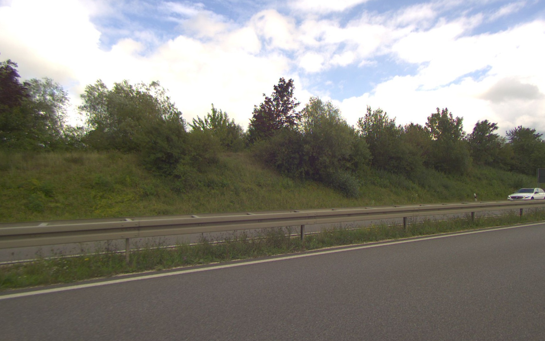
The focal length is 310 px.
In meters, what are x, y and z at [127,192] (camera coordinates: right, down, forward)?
(-8.72, 1.30, 18.68)

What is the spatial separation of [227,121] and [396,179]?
19.9 m

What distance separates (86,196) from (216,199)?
291 inches

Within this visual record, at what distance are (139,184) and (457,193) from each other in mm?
32947

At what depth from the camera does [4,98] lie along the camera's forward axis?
61.2 ft

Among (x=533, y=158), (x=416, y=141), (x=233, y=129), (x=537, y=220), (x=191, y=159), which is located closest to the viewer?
(x=537, y=220)

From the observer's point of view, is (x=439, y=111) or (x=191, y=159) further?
(x=439, y=111)

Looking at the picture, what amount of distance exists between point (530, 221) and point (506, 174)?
45.9m

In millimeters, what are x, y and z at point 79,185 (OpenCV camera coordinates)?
(-11242, 851, 18137)

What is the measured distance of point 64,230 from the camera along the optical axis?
5015 millimetres

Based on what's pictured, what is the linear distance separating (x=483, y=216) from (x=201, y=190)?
1596cm

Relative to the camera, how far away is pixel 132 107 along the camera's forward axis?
2612 cm

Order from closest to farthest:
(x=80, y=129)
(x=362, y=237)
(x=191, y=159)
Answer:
(x=362, y=237) → (x=191, y=159) → (x=80, y=129)

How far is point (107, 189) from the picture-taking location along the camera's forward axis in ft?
59.6

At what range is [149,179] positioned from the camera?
20210 mm

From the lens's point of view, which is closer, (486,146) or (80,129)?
(80,129)

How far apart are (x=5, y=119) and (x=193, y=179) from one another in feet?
47.7

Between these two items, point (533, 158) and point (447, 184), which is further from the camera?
point (533, 158)

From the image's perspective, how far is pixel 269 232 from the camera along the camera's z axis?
755 centimetres

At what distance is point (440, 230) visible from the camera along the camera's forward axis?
9.07 meters

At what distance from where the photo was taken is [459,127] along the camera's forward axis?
40624 mm

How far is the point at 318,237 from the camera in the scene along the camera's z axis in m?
7.77

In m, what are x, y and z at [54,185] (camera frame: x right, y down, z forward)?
(-12.28, 0.81, 17.52)
